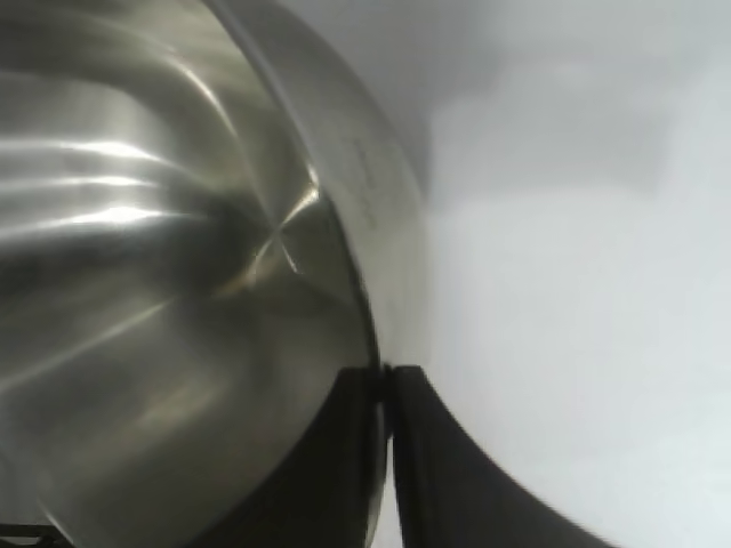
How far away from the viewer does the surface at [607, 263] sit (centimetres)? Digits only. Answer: 19.9
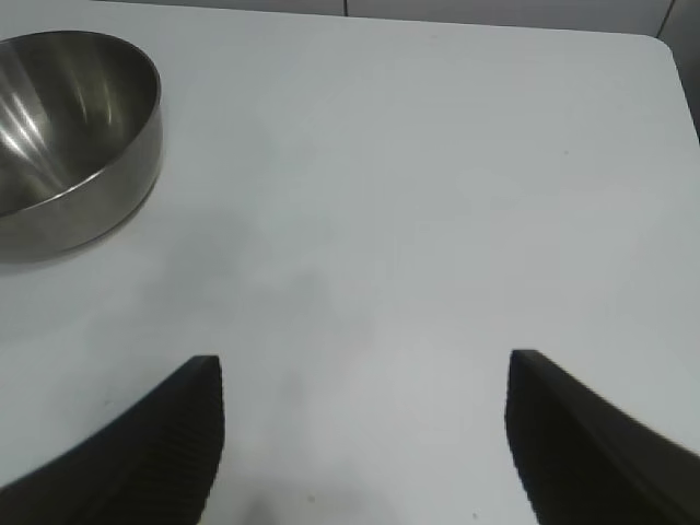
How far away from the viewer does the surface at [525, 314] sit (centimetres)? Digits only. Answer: 37.9
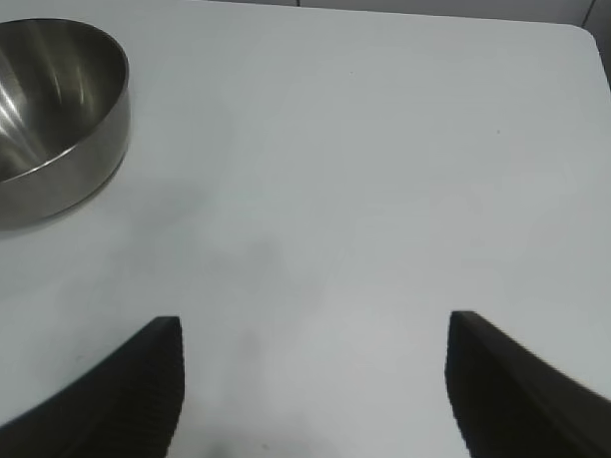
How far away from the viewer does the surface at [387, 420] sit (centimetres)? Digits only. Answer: 31.3
